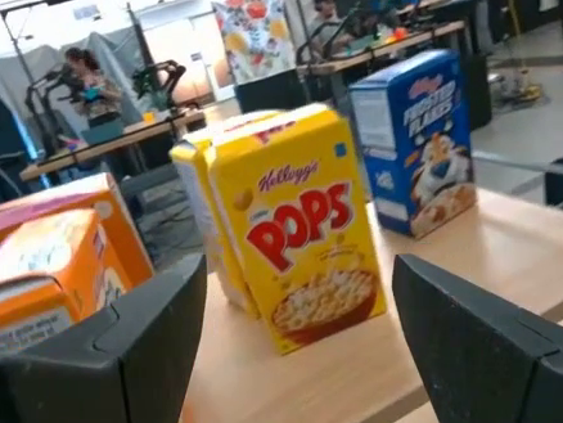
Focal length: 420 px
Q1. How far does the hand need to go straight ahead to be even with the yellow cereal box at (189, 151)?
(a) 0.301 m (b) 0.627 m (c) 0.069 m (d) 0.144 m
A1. (d)

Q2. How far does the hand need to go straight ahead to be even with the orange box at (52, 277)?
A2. 0.015 m

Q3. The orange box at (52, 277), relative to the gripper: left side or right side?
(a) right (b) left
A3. (b)

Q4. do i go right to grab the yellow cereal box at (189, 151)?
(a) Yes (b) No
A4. (b)

